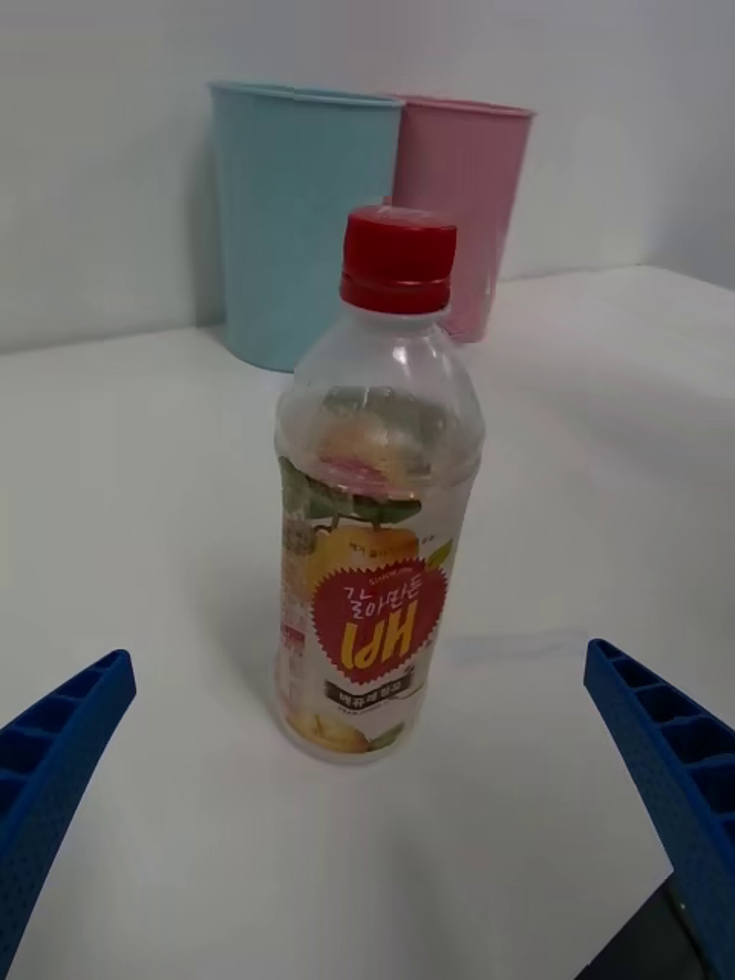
The bottle is approximately 5.9 cm in width.
The distance from the camera to the bottle is 17.1 cm.
